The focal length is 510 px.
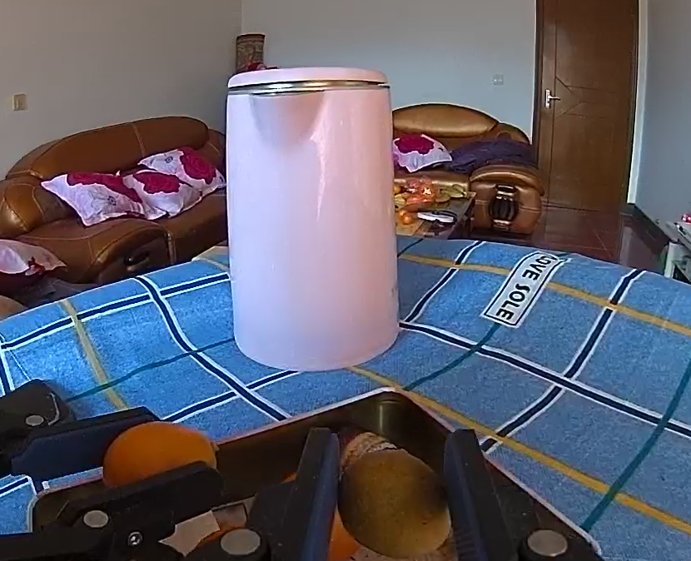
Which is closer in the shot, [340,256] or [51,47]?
[340,256]

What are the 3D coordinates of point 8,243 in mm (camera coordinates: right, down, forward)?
(-1040, -129, 1328)

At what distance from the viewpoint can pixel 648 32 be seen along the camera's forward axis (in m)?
3.314

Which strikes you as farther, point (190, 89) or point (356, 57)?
point (356, 57)

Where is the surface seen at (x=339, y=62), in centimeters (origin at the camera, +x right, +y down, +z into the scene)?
(-7.9, -187.4, 411.3)

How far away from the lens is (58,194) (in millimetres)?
2107

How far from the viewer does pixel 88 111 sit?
2844 mm

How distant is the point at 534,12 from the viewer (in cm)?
358.1

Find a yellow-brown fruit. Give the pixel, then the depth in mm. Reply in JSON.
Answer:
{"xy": [396, 504], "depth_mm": 104}

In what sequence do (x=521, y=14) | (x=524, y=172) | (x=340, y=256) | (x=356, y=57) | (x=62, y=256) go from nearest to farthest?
(x=340, y=256) → (x=62, y=256) → (x=524, y=172) → (x=521, y=14) → (x=356, y=57)

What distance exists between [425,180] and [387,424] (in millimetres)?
2925

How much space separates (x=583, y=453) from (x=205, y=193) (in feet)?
9.001

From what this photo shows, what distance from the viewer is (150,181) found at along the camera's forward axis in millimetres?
2508

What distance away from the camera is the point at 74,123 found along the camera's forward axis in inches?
108.47

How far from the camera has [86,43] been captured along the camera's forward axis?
8.886 ft

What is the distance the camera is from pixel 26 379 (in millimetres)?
345

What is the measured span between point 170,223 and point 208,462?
2315mm

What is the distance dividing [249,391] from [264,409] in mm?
26
